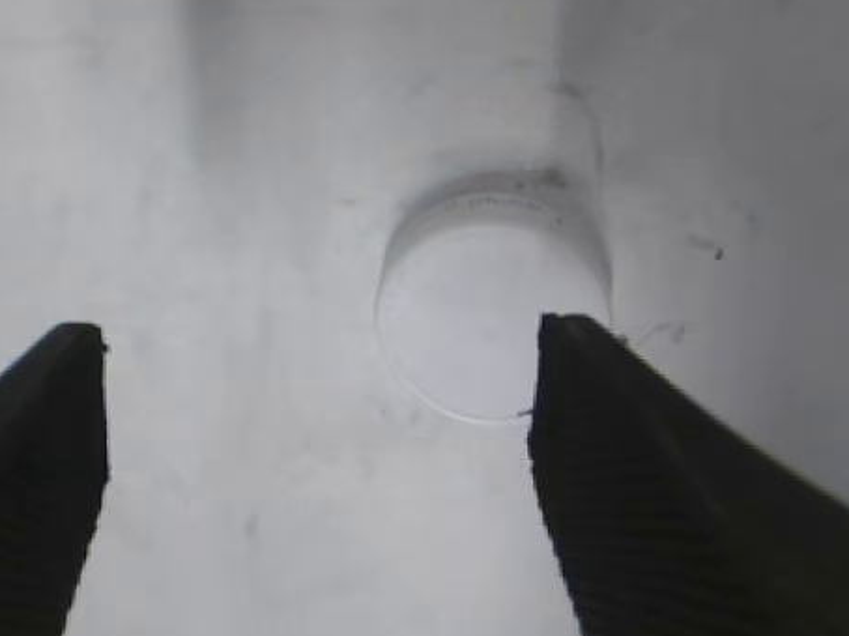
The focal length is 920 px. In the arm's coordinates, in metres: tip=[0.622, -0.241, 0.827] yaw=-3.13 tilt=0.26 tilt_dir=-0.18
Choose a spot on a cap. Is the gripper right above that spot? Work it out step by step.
Cap: pixel (492, 303)
Going straight down, the gripper lands at: (375, 260)
Offset right in the picture: about 0.021 m
Offset up in the picture: about -0.004 m
Picture right, in the arm's axes = (cos(yaw), sin(yaw)) = (cos(-3.13), sin(-3.13)) = (-1.000, -0.012)
Picture up, in the arm's axes = (-sin(yaw), cos(yaw)) = (0.012, -1.000)
Move = offset right * picture right + offset up * picture up = 0.021 * (-1.000, -0.012) + (-0.004) * (0.012, -1.000) = (-0.021, 0.004) m
Target = tip + move = (0.622, -0.241) + (-0.021, 0.004) = (0.601, -0.237) m
Distance to move = sqrt((-0.021)^2 + 0.004^2) = 0.021 m
Lined up (within 0.02 m)? 0.021 >= 0.02, so no
